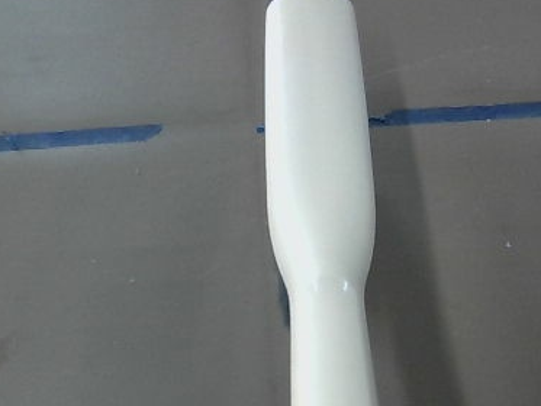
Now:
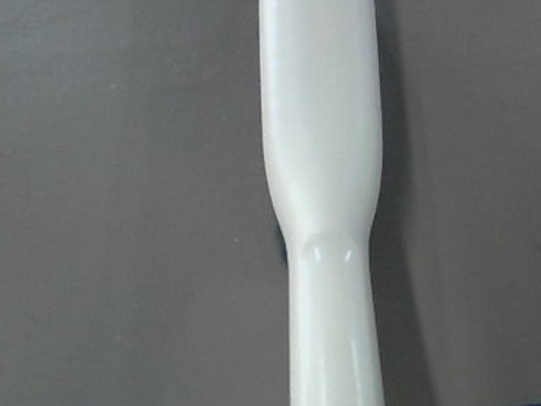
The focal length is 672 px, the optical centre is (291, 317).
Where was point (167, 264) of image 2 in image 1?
out of view
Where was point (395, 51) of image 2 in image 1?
hidden
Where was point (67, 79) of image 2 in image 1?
[96, 274]
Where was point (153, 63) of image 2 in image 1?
[164, 262]
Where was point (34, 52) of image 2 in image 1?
[70, 251]
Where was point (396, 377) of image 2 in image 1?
out of view
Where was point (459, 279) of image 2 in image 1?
out of view
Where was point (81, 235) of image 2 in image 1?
out of view
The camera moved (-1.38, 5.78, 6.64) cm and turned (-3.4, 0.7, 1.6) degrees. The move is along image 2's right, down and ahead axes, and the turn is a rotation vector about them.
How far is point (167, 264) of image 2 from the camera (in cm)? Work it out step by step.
Same point in image 1: out of view, so can't triangulate
Estimated depth ≈ 25.7 cm
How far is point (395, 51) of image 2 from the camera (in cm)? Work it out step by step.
Same point in image 1: hidden, so can't triangulate
Estimated depth ≈ 28.1 cm
